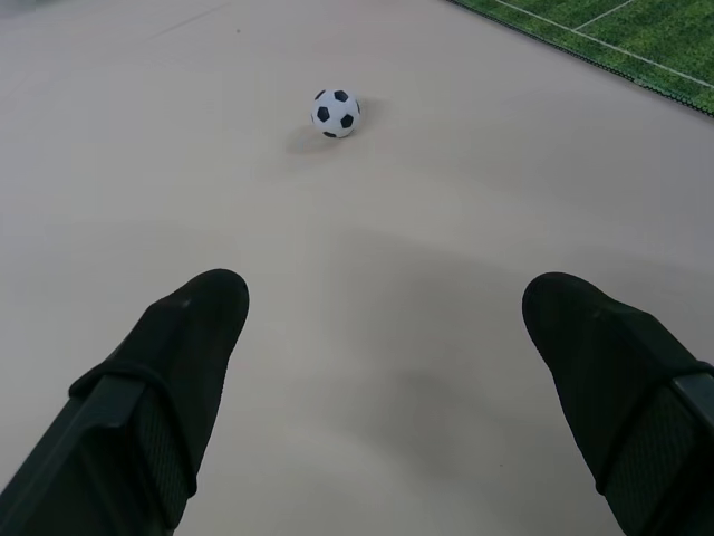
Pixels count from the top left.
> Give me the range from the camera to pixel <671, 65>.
about 19.9 cm
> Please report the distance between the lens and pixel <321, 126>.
about 21.6 cm
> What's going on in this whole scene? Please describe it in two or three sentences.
A pale, plain surface fills most of the view, with a small black-and-white soccer ball resting on it. A green mat printed like grass with white lines pokes into the top right corner. Two dark gripper fingers come in from the lower left and lower right, spread apart with nothing between them.
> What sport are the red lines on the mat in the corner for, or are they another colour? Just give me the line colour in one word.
White.
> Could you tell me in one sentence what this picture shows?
Two black gripper fingers reach over a pale, smooth surface where a small toy soccer ball sits near a piece of green, grass-patterned mat.
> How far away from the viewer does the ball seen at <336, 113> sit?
about 21.6 cm
